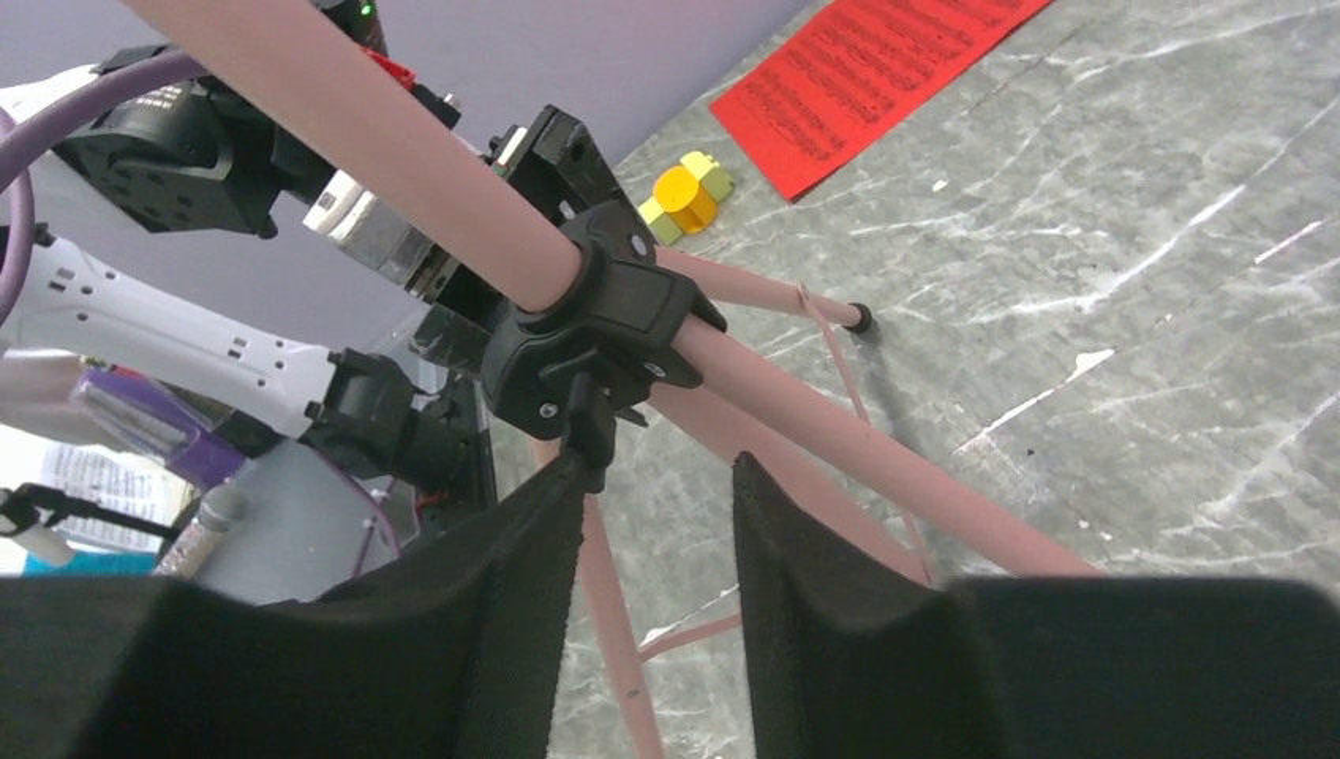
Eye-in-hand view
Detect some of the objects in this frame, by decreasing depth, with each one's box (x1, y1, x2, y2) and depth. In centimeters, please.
purple marker: [71, 368, 247, 492], 87.7 cm
white bottle: [0, 489, 76, 568], 80.3 cm
yellow plastic block: [681, 152, 733, 202], 60.8 cm
red paper sheet: [711, 0, 1051, 201], 60.0 cm

